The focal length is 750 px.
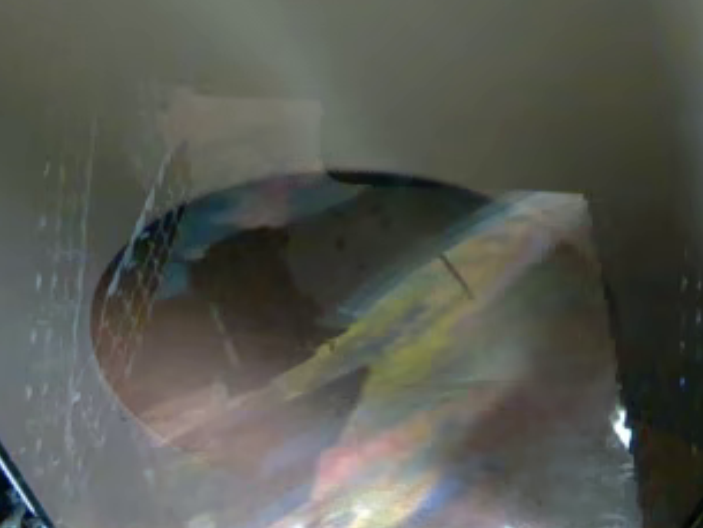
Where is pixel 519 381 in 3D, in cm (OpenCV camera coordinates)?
(1.9, 1.3, 8.3)

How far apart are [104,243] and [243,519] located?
0.131 feet

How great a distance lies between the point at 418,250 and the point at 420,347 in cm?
1.2

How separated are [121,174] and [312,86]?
21 millimetres

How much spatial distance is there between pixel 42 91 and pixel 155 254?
19 mm

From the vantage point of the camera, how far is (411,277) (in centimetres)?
7.7

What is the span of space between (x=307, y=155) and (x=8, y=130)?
2.8 cm

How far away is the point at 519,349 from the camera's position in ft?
0.266

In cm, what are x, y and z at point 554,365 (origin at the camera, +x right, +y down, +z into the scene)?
(2.2, 1.1, 8.2)

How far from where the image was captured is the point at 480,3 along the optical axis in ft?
0.209

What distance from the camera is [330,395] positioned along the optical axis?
8.5 centimetres

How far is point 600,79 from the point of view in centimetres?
6.7

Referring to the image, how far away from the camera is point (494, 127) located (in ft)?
0.227

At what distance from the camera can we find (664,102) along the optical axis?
6.8 cm

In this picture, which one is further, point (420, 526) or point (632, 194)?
point (420, 526)

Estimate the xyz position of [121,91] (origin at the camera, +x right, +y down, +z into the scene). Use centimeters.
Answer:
(-2.1, -1.6, 6.8)

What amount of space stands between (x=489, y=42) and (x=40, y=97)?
4.1 centimetres

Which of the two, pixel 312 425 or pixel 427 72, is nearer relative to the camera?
pixel 427 72

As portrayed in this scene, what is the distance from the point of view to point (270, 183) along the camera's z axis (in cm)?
7.2

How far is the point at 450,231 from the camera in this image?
7.4 centimetres
